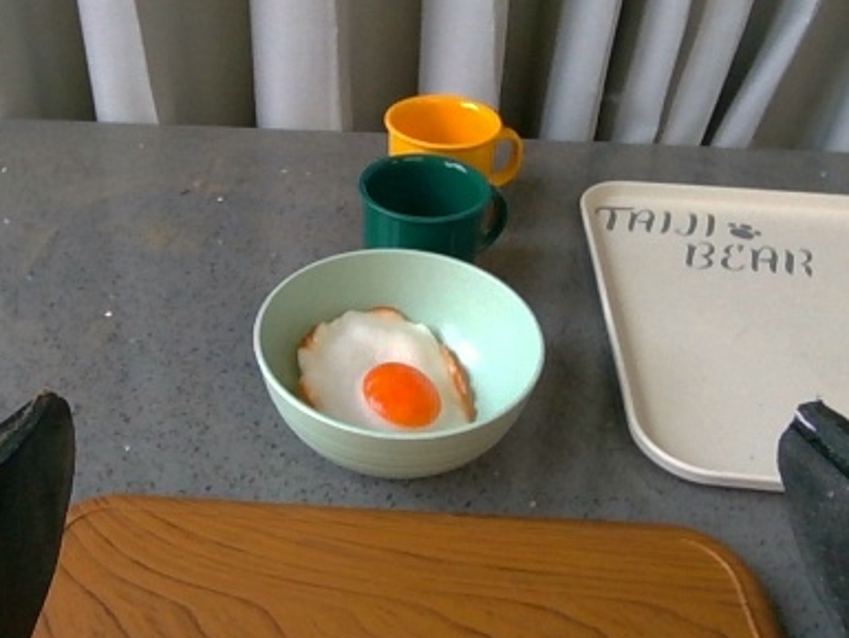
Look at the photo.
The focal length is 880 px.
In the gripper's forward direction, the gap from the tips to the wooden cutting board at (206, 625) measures 0.126 metres.
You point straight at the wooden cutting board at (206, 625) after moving 0.057 metres left and 0.208 metres down.
